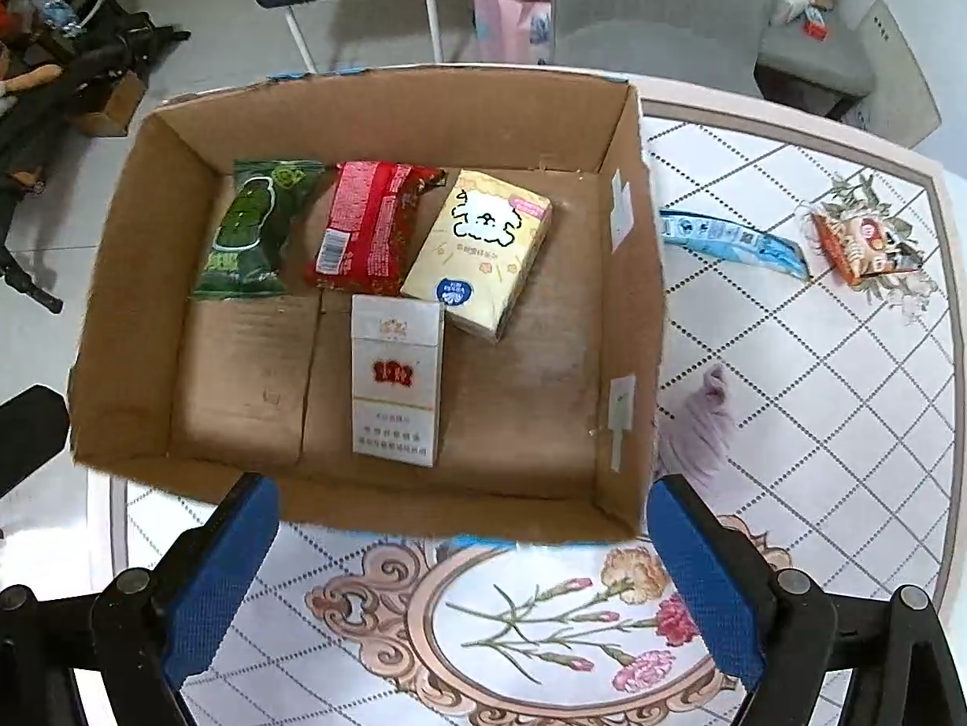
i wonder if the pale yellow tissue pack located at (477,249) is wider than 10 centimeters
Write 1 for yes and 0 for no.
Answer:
0
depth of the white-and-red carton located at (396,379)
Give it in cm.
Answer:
29.4
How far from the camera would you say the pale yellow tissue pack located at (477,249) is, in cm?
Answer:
28.7
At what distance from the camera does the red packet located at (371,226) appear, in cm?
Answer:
31.7
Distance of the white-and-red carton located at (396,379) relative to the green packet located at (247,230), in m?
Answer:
0.143
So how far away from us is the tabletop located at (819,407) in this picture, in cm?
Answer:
30.4
